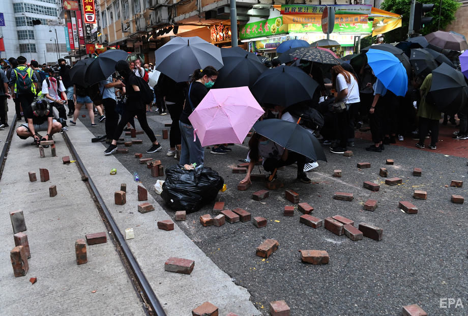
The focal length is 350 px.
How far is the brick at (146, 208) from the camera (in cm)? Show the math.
Opposite edges: (137, 210), (153, 206)
Physical size ≈ 20.4 cm
Apparent size = √((153 - 137)² + (210 - 206)²) = 16 px
Distance from the camera = focal length · physical size / apparent size = 350 · 20.4 / 16 = 446.2 cm
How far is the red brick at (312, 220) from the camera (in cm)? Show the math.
Opposite edges: (299, 217), (321, 225)
Physical size ≈ 27.1 cm
Apparent size = √((321 - 299)² + (225 - 217)²) = 23 px
Distance from the camera = focal length · physical size / apparent size = 350 · 27.1 / 23 = 412.4 cm
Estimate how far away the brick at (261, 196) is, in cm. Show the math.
Opposite edges: (252, 198), (269, 192)
Physical size ≈ 25.0 cm
Apparent size = √((269 - 252)² + (198 - 192)²) = 18 px
Distance from the camera = focal length · physical size / apparent size = 350 · 25.0 / 18 = 486.1 cm
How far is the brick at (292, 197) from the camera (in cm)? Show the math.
Opposite edges: (284, 192), (299, 200)
Physical size ≈ 22.7 cm
Apparent size = √((299 - 284)² + (200 - 192)²) = 17 px
Distance from the camera = focal length · physical size / apparent size = 350 · 22.7 / 17 = 467.4 cm
